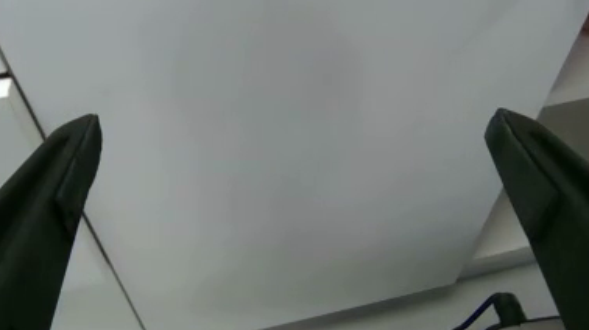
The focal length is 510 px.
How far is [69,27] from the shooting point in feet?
0.853

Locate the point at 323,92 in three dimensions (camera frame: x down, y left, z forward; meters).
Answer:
(-0.049, -0.019, 0.345)

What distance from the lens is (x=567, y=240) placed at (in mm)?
102

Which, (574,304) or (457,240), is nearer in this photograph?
(574,304)

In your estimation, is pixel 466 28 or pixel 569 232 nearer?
pixel 569 232

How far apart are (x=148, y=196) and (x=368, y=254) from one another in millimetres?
255

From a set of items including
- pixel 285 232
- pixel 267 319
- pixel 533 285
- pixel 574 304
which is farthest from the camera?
pixel 533 285

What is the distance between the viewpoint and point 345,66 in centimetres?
33.2

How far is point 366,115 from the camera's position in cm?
37.4

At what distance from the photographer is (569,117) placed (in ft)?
2.710

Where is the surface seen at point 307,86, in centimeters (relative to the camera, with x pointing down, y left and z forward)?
(-5.2, -0.8, 33.6)

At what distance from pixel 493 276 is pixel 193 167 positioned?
0.591m

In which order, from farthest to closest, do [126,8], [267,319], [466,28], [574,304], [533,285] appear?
[533,285] → [267,319] → [466,28] → [126,8] → [574,304]

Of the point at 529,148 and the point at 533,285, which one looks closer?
the point at 529,148

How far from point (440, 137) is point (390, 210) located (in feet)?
0.313

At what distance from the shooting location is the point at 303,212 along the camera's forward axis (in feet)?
1.452

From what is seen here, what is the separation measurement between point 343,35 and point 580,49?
12.23 inches

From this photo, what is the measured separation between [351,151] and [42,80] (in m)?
0.226

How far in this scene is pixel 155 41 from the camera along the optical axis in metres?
0.280

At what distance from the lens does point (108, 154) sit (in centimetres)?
33.2

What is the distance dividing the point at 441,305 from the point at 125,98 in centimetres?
60.6

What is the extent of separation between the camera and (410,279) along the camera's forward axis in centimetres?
61.0

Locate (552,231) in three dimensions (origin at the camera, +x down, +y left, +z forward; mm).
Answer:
(14, -53, 107)
